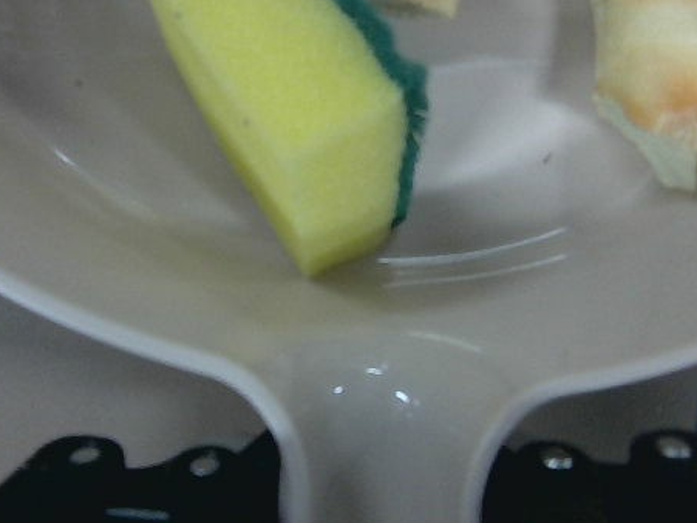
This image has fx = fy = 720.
Length of the straight line joining the spot at [3, 150] and the spot at [691, 423]? Report lengths in m.
0.193

Tell me the distance from the camera to the spot at [666, 61]. Report lengths in m.
0.160

How far does the spot at [639, 364] lie from the point of view of this shot? Report lengths in m.
0.143

From the camera's point of view, is the spot at [529, 503] more than 0.3 m away? Write 1 for yes and 0 for no.
0

Figure out whether the spot at [19, 149] or the spot at [353, 364] is nearer the camera.
spot at [353, 364]

How far does the camera sit from the spot at [3, 150]? Report lengths in m.
0.153

Please report the distance between the lens and the spot at [691, 423]. Report lengths in m.
0.210

